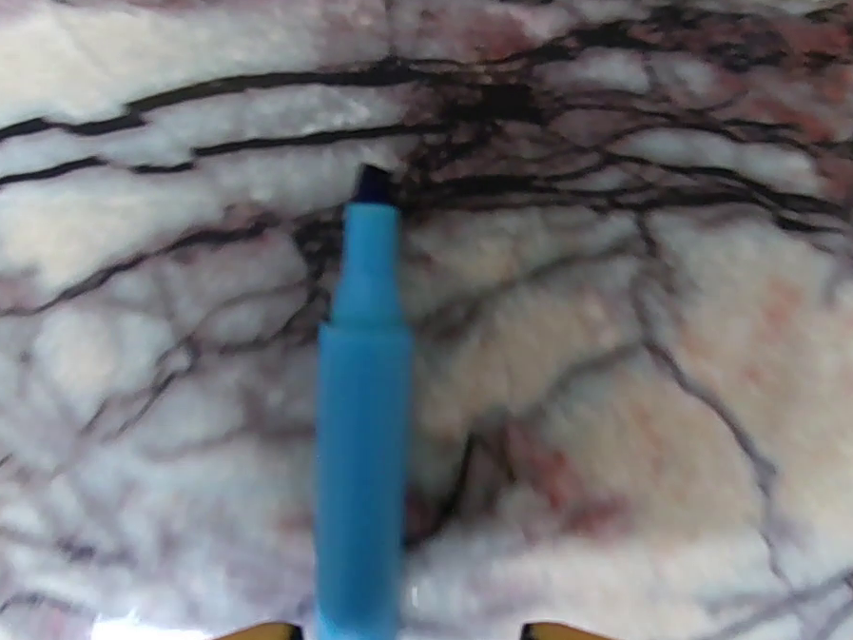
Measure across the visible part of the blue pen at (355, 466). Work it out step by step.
True size ≈ 1.4 cm
Edges: (316, 466), (405, 468)
Size in pixels = √((405 − 316)² + (468 − 466)²) = 89 px
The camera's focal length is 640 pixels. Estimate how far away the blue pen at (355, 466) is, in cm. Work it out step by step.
Distance from the camera = focal length × true size / size in pixels = 640 × 1.4 / 89 = 10.1 cm
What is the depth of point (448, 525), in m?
0.11
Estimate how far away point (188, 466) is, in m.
0.11
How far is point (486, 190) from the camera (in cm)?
10.8
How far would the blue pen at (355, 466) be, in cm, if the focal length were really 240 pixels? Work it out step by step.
Distance from the camera = focal length × true size / size in pixels = 240 × 1.4 / 89 = 3.8 cm
